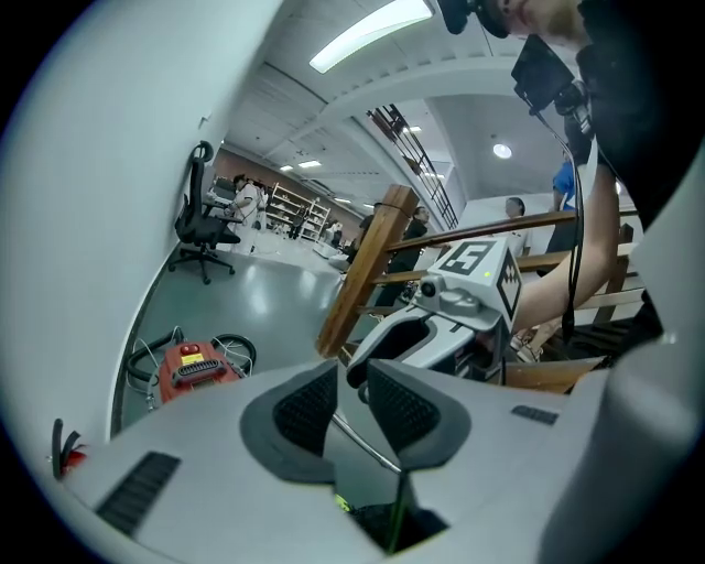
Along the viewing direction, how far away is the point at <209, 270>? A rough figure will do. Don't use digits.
One hundred forty-three centimetres
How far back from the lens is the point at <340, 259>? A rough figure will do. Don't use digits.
Four hundred seventy-four centimetres
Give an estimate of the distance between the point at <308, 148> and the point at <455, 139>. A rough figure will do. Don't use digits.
Three hundred ninety-two centimetres
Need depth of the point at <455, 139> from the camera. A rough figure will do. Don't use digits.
Three hundred twenty-five centimetres
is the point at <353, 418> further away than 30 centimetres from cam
Yes
